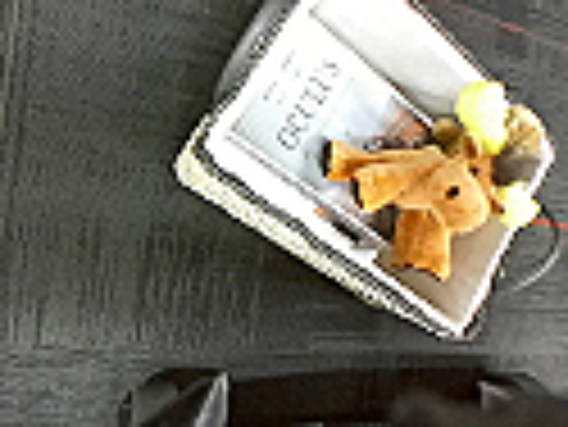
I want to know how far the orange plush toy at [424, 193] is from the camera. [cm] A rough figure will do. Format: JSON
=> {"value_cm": 43}
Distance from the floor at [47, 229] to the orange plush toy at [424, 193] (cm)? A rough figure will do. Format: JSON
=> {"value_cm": 44}
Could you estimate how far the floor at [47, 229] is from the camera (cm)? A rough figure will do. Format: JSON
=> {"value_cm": 48}
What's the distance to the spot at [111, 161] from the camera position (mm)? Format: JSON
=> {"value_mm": 504}
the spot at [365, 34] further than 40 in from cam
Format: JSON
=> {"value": false}
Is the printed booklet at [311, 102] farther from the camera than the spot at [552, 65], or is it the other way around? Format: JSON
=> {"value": "spot at [552, 65]"}
